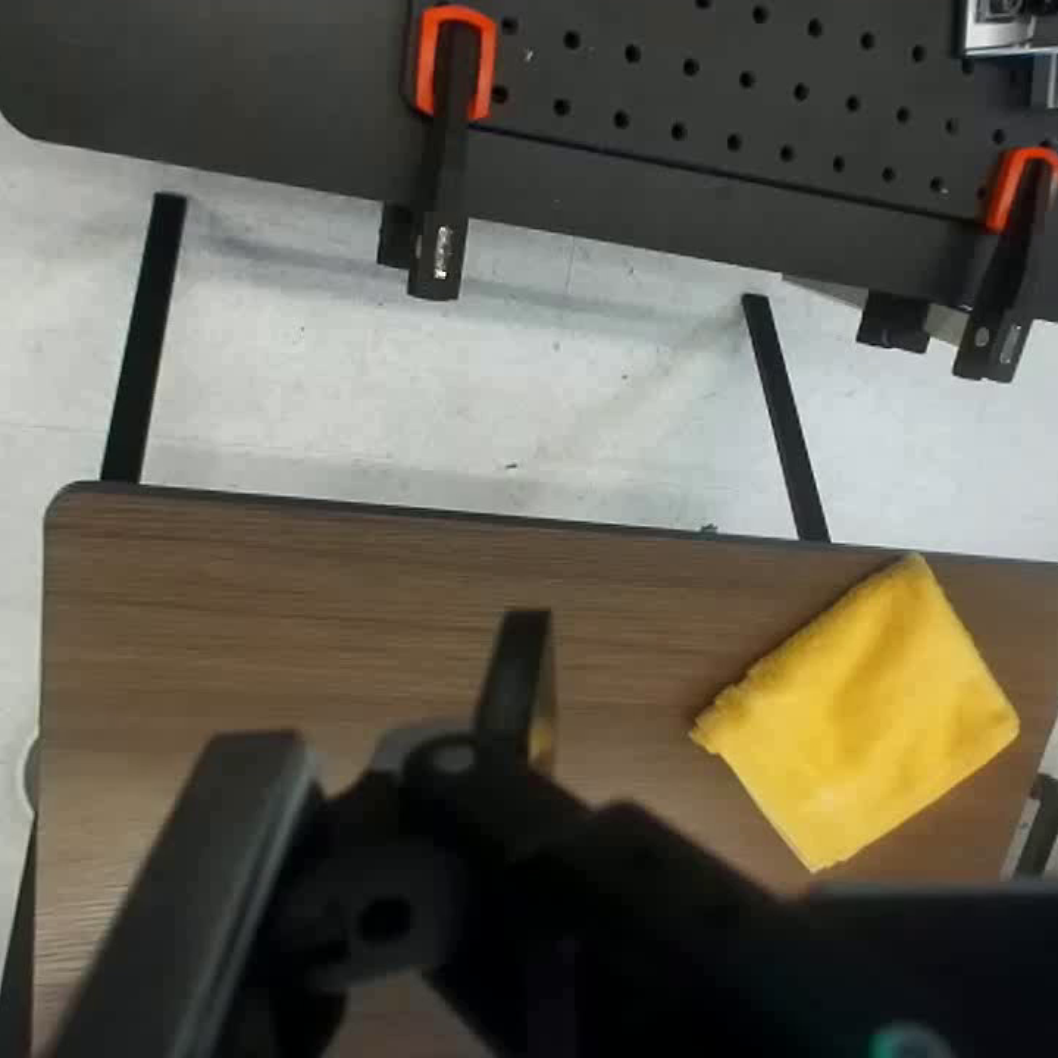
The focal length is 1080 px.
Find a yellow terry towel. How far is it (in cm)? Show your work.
Position in the image: (867, 714)
Edges: (756, 801), (970, 636)
Span in pixels = sqrt((970 - 756)^2 + (801 - 636)^2) = 270 px
True span ≈ 17.2 cm
Depth = focal length * true span / span in pixels = 1080 * 17.2 / 270 = 68.8 cm
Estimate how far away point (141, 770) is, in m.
0.56
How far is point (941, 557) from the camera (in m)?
0.68
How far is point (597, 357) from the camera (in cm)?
127.9
